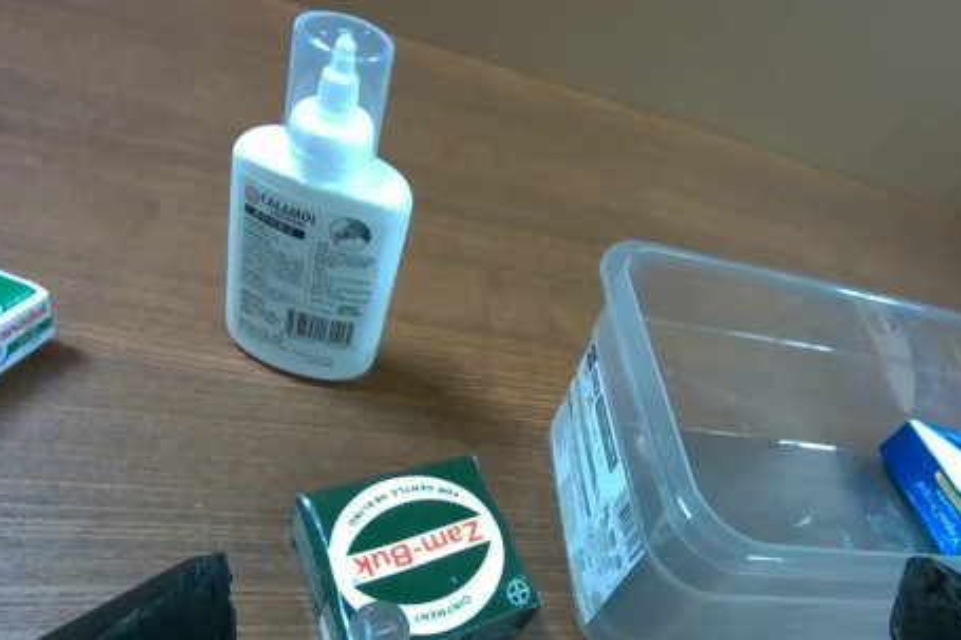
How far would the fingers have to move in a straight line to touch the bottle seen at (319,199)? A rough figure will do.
174 millimetres
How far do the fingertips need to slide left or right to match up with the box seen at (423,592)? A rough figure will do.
44 millimetres to the left
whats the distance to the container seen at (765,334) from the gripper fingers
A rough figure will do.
227 millimetres
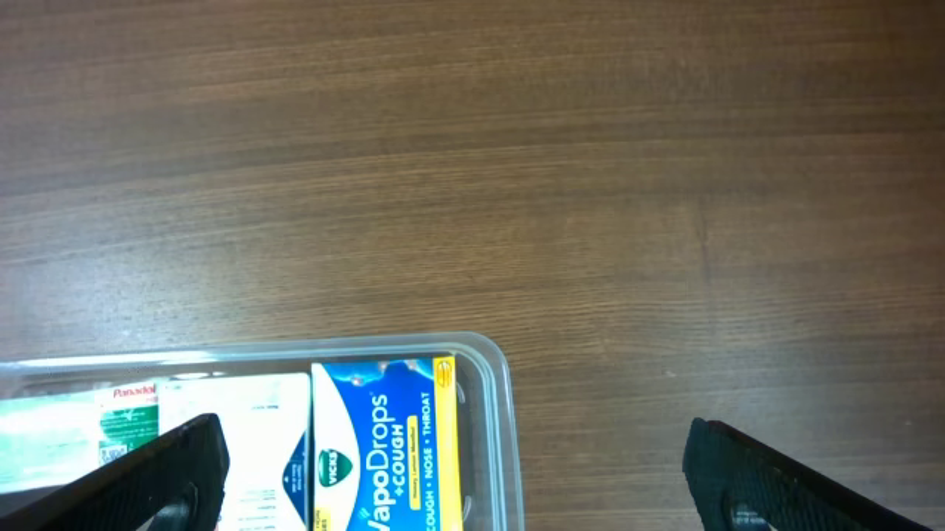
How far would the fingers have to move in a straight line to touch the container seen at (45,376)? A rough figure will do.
336 millimetres
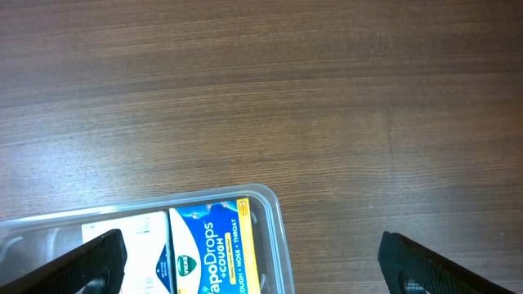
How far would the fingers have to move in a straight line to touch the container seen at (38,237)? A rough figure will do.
321 millimetres
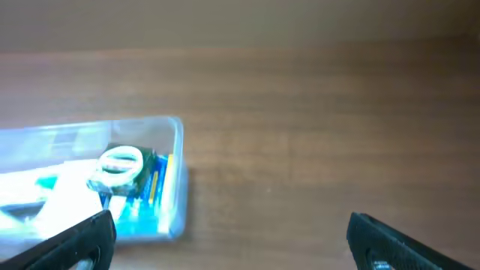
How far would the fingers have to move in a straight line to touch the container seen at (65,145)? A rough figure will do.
396 millimetres
